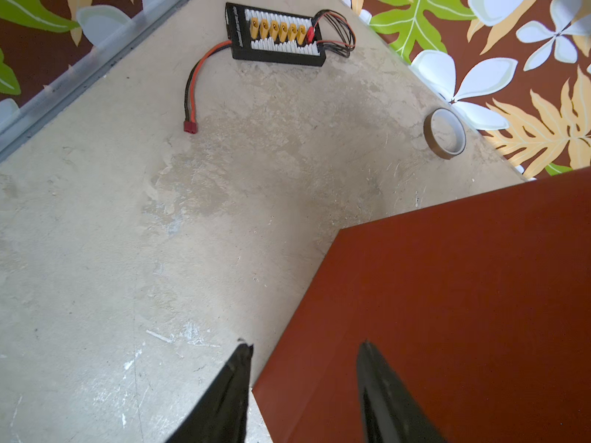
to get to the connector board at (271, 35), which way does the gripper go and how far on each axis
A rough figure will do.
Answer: 5 centimeters to the left / 14 centimeters up / 36 centimeters forward
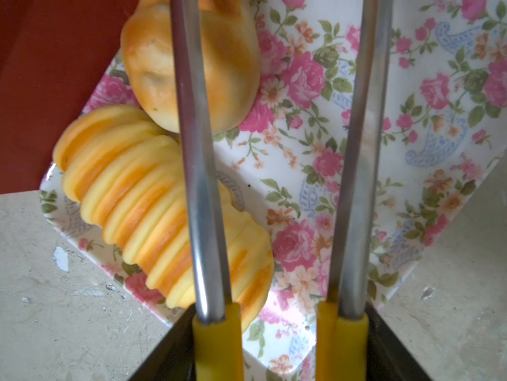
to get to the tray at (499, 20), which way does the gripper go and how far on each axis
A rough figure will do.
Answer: 13 centimeters to the right / 10 centimeters up / 11 centimeters forward
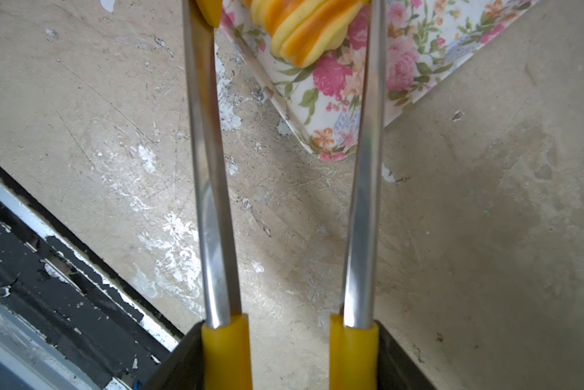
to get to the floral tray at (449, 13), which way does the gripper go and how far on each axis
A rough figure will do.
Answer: 11 centimeters to the right / 12 centimeters up / 15 centimeters forward
